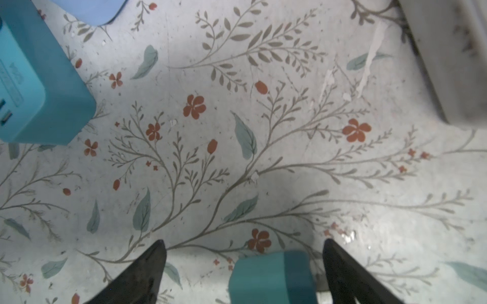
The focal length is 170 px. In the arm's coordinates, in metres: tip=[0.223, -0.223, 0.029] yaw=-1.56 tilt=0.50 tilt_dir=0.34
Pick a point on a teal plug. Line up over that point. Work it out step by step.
Teal plug: pixel (273, 279)
Spot straight below the gripper: (247, 233)
Offset right in the picture ≈ 0.017 m
Offset up in the picture ≈ -0.010 m
Picture right, in the arm's axes = (cos(yaw), sin(yaw)) = (cos(-1.56), sin(-1.56)) = (0.011, -1.000)
Picture up, in the arm's axes = (-sin(yaw), cos(yaw)) = (1.000, 0.011)
Move = offset right * picture right + offset up * picture up = 0.017 * (0.011, -1.000) + (-0.010) * (1.000, 0.011) = (-0.010, -0.017) m
Goal = tip + move = (0.223, -0.223) + (-0.010, -0.017) = (0.213, -0.240) m
Distance to move = sqrt((-0.010)^2 + (-0.017)^2) = 0.01972 m
Lined up already (within 0.02 m)? 0.01972 < 0.02, so yes
